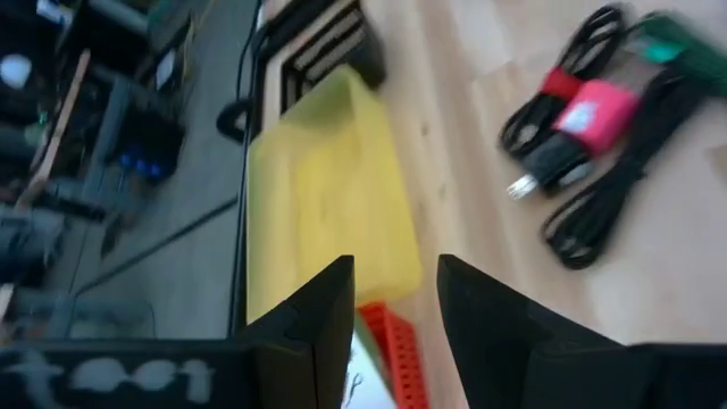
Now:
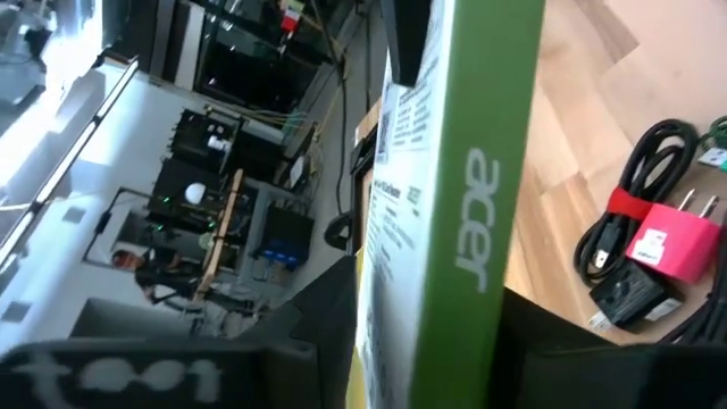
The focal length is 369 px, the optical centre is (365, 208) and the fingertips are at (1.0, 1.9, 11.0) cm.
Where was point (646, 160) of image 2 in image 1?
[581, 45]
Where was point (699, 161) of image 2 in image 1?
[623, 50]
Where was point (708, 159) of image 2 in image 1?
[630, 48]
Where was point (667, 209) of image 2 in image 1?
[595, 86]
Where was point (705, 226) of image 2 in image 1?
[625, 100]
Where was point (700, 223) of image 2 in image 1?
[622, 96]
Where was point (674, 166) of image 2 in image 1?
[606, 49]
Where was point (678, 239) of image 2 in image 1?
[603, 110]
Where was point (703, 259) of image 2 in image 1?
[619, 129]
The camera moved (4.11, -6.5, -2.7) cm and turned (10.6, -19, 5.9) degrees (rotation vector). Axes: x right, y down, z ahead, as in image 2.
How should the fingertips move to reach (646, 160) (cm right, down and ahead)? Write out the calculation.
Match in image 1: (581, 45)
Lens distortion: small
Without the rotation = (581, 45) rotated by (-10.6, 19, -5.9) degrees = (743, 55)
Parallax in y = 55 - 160 = -105 px
Pixels from centre = 55 - 208 = -153 px
Depth = (focal length × move down - pixels from centre × move ahead) / parallax = (369 × (-6.5) - (-153) × (-2.7)) / (-105) = (-2398.5 - 413.1) / (-105) = -2811.6 / (-105) = 26.8 cm
Right of the camera ≈ 20.7 cm
Down from the camera ≈ -3.5 cm
Offset = (right, down, depth) - fingertips = (20.7, -3.5, 26.8) - (1.0, 1.9, 11.0) = (19.7, -5.4, 15.8) cm
Between the fingers? no
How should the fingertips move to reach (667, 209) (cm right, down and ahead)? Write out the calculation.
Match in image 1: (595, 86)
Lens distortion: small
Without the rotation = (595, 86) rotated by (-10.6, 19, -5.9) degrees = (779, 96)
Parallax in y = 96 - 209 = -113 px
Pixels from centre = 96 - 208 = -112 px
Depth = (focal length × move down - pixels from centre × move ahead) / parallax = (369 × (-6.5) - (-112) × (-2.7)) / (-113) = (-2398.5 - 302.4) / (-113) = -2700.9 / (-113) = 23.9 cm
Right of the camera ≈ 19.8 cm
Down from the camera ≈ 0.1 cm
Offset = (right, down, depth) - fingertips = (19.8, 0.1, 23.9) - (1.0, 1.9, 11.0) = (18.8, -1.8, 12.9) cm
Between the fingers? no
